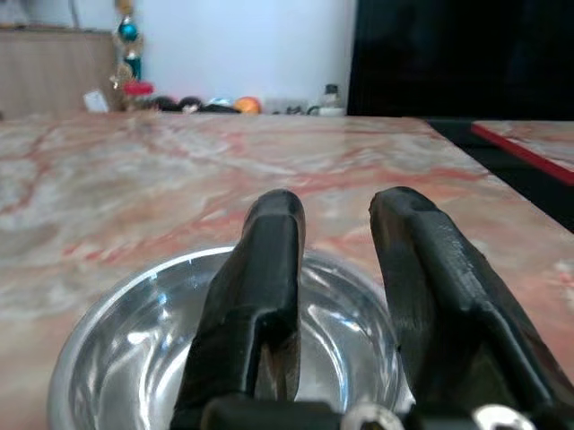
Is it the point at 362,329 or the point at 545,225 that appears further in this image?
the point at 545,225

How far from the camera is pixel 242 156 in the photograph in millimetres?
541

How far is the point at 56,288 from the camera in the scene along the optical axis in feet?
0.85

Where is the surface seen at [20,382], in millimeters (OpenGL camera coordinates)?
(-140, -89, -190)

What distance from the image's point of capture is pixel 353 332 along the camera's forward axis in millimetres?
190

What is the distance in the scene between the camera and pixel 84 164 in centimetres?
50.2

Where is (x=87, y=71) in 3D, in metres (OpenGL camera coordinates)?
(-0.637, 0.456, -1.145)

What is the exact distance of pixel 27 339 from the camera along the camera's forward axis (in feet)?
0.71

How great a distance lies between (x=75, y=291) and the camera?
256 millimetres

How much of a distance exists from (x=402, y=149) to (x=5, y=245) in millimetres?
536

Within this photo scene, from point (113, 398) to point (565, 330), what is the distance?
0.868 feet

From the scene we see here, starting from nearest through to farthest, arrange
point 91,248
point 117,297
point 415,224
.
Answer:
1. point 415,224
2. point 117,297
3. point 91,248

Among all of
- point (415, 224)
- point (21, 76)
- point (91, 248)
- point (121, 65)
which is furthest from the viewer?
point (121, 65)

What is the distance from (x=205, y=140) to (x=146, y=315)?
0.47 meters

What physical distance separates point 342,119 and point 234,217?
54.7 centimetres

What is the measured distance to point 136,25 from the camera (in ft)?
4.21

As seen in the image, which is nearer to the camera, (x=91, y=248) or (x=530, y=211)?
(x=91, y=248)

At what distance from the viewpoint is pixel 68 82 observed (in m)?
1.05

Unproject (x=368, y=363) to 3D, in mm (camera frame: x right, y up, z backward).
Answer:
(40, -74, -178)

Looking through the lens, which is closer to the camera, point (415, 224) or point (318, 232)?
point (415, 224)

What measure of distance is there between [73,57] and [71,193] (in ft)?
2.91

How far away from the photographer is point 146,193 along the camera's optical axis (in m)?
0.42

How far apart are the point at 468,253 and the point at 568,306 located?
252 mm
